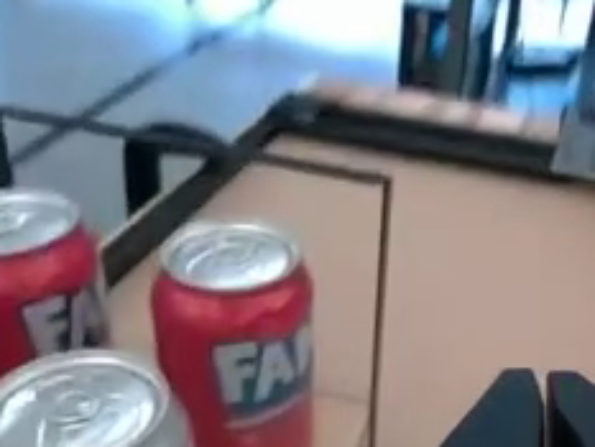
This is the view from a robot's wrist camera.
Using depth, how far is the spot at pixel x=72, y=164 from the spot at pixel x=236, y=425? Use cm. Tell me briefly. Looks like 243.1 cm.
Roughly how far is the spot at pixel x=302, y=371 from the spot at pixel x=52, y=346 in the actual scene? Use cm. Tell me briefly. approx 10.4 cm
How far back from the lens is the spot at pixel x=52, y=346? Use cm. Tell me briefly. 36.7 cm from the camera.
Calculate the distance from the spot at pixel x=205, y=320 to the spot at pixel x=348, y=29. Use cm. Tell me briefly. 385.3 cm or so.
